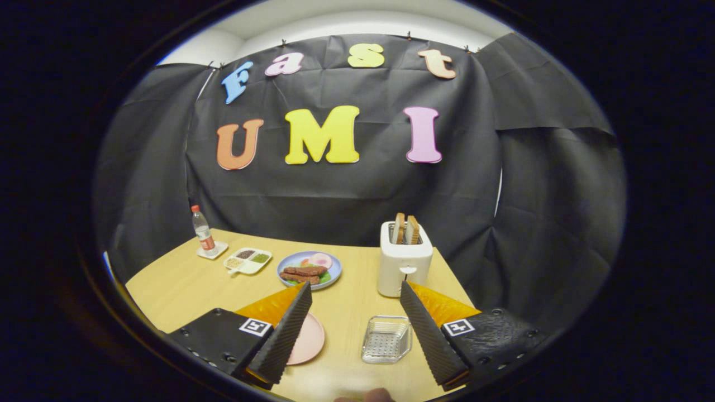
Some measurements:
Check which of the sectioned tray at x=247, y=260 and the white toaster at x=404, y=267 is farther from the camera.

The sectioned tray sits farther back.

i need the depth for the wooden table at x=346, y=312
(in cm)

34.4 centimetres or so.

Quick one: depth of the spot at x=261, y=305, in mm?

Roughly 88 millimetres.

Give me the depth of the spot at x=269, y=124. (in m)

I'd estimate 0.743 metres.

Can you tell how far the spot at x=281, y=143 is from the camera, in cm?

I'd say 76.2 centimetres.

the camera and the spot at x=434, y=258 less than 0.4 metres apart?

no

